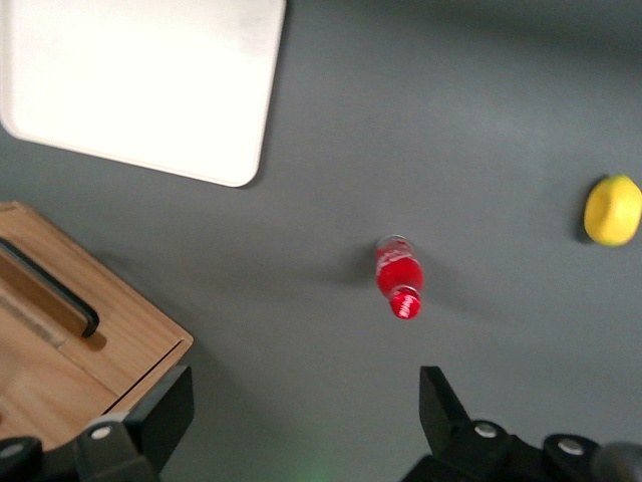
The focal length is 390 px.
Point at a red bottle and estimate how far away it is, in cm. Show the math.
Pixel: (399, 275)
Edge pixels: (376, 278), (422, 276)
Apparent span = √((422 − 376)² + (278 − 276)²) = 46 px
Physical span ≈ 4.9 cm
Depth = focal length × physical span ÷ apparent span = 390 × 4.9 ÷ 46 = 41.5 cm
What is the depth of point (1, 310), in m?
0.428
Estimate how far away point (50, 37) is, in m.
0.524
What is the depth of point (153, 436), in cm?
11.3
